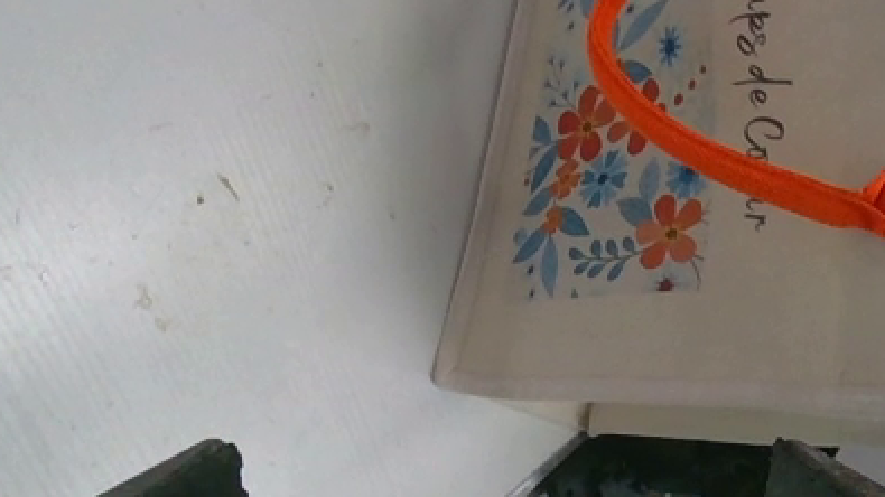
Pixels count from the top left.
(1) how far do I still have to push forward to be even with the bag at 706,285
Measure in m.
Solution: About 0.208 meters.
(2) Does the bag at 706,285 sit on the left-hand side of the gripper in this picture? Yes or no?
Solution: No.
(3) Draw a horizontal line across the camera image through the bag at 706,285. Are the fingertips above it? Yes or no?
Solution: No.
